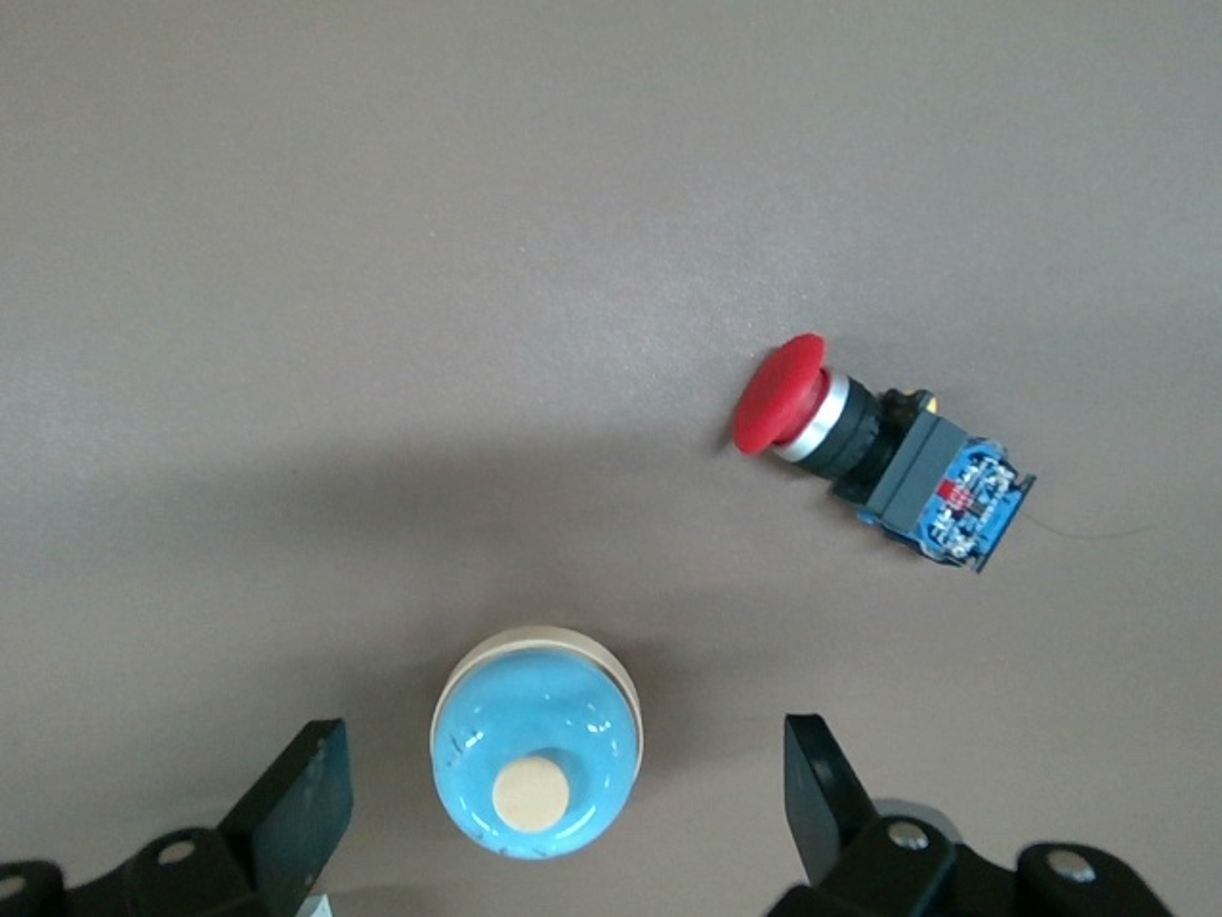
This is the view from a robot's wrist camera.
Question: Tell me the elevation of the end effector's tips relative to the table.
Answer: I'd estimate 6.3 centimetres.

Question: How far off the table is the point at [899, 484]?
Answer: Its height is 2.9 centimetres.

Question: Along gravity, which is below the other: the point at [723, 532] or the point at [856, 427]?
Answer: It's the point at [723, 532].

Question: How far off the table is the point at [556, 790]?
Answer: It's 4.0 centimetres up.

